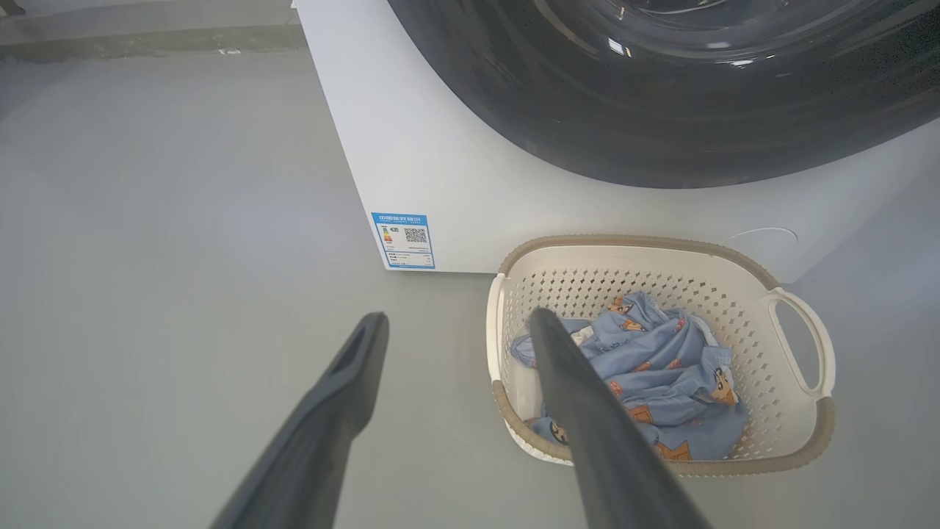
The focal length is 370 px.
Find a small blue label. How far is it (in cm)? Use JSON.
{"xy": [403, 240], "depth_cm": 47.2}
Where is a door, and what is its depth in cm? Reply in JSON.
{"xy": [661, 125], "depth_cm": 28.0}
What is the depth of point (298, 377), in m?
0.454
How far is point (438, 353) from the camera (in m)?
0.471
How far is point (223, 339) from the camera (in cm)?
48.4
